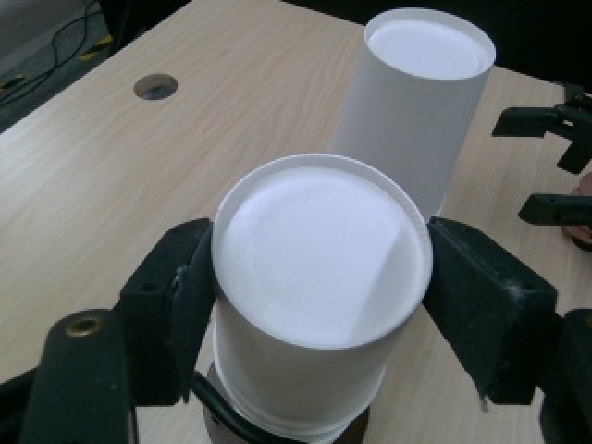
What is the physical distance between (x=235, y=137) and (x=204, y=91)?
0.278 feet

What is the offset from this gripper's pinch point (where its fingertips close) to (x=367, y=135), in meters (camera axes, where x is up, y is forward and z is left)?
(0.046, 0.066, -0.026)

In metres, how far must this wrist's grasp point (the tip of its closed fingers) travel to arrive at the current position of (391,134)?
0.082

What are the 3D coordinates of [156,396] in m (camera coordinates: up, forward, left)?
(-0.032, 0.073, 0.026)

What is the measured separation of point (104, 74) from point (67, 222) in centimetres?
21.3

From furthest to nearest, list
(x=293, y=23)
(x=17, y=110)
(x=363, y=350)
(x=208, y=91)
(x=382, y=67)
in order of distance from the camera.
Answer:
(x=17, y=110), (x=293, y=23), (x=208, y=91), (x=382, y=67), (x=363, y=350)

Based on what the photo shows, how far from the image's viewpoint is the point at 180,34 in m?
0.516

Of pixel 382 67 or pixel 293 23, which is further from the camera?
pixel 293 23

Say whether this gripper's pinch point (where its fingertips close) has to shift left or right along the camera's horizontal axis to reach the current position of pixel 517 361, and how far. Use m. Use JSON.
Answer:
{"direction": "right", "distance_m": 0.033}

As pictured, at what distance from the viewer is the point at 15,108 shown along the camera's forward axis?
4.591 feet

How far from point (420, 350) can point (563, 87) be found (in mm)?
397

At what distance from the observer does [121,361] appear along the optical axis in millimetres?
58

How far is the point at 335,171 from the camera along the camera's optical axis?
0.107 metres

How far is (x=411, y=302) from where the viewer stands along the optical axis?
8.7 centimetres

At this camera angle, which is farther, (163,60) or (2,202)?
(163,60)

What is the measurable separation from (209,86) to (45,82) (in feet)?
4.587

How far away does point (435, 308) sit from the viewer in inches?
3.74

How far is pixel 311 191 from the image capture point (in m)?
0.102

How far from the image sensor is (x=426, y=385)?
27.9cm

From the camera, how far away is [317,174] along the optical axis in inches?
4.16

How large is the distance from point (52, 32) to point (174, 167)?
179.1 centimetres

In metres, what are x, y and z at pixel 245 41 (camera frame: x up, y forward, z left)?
(0.232, 0.514, 0.066)

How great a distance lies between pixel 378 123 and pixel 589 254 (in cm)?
29.1

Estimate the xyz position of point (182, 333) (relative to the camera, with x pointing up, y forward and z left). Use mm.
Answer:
(-21, 74, 21)

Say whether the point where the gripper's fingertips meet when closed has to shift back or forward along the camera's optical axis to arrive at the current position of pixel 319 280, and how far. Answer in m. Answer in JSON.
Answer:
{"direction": "back", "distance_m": 0.025}

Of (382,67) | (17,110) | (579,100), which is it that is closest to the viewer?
(382,67)
